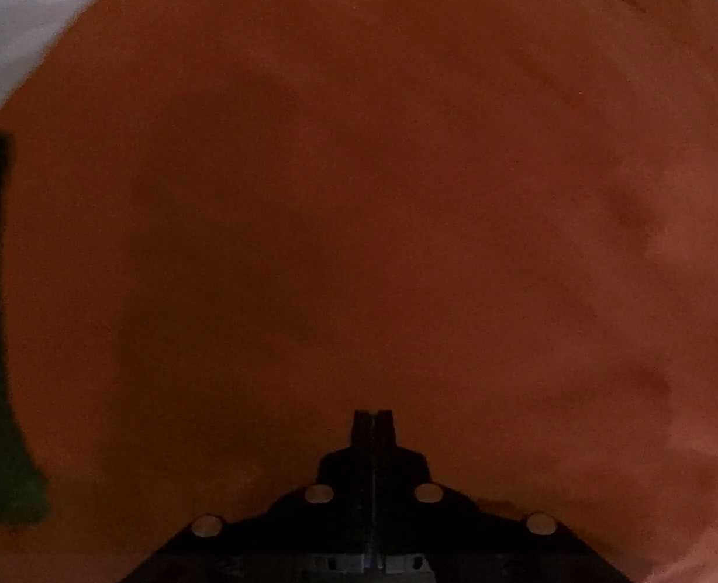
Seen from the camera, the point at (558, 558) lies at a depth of 5.4 cm.
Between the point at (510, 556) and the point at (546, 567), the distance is 0.9 cm.
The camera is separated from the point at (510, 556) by 5.8 cm.
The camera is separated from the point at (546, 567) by 5.2 cm.
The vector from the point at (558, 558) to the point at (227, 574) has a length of 7.4 cm.
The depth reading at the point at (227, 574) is 5.5 cm.
